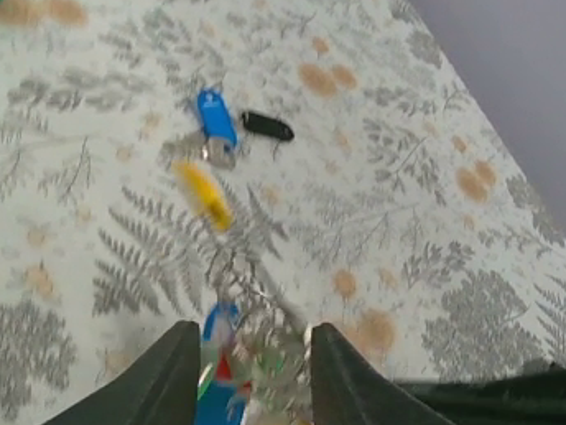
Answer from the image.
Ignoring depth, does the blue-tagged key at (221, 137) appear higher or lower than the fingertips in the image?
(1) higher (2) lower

1

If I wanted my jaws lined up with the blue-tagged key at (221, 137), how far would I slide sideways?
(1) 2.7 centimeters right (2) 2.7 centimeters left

2

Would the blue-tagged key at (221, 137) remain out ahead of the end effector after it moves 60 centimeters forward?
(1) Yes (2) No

2

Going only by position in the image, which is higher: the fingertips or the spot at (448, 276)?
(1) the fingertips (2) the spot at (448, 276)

2

